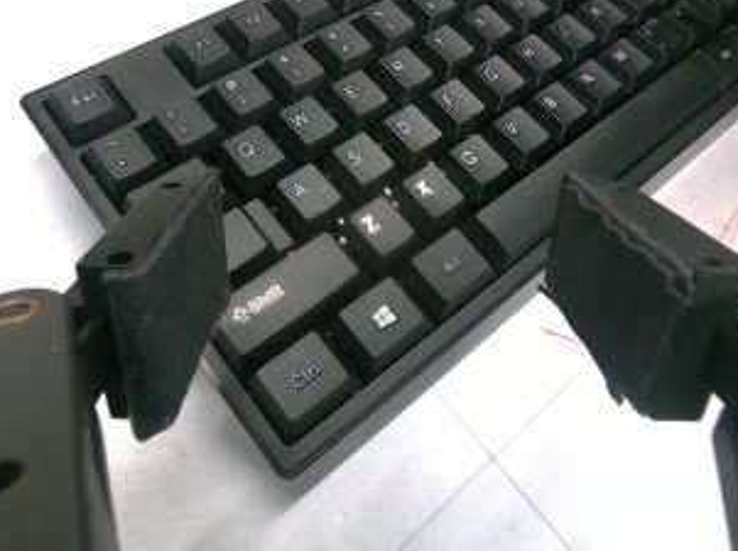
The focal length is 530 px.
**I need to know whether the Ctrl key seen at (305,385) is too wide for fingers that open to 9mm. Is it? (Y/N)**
Y

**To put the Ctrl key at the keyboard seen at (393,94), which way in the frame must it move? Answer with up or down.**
up

